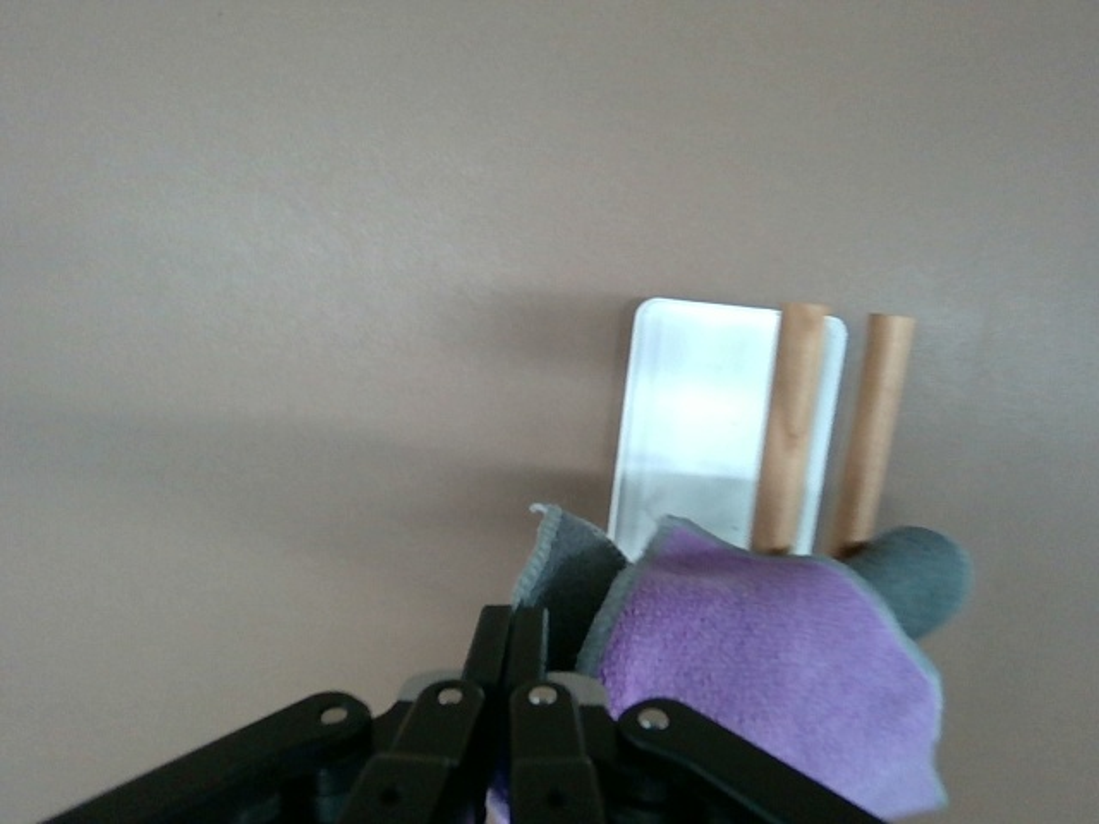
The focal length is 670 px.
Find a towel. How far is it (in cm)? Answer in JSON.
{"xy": [773, 661], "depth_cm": 17.0}
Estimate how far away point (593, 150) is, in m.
0.318
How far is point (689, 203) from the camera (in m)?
0.323
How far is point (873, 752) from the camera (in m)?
0.169
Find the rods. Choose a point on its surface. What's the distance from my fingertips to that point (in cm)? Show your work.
Where the fingertips would meet: at (513, 670), depth ≈ 16.4 cm
Rods: at (790, 412), depth ≈ 29.7 cm
Forward = object depth - fingertip depth = 29.7 - 16.4 = 13.3 cm
Right of the fingertips ≈ 11.6 cm
Down from the fingertips ≈ -6.5 cm
Total distance = √(forward² + right² + down²) = √(13.3² + 11.6² + (-6.5)²) = 18.8 cm
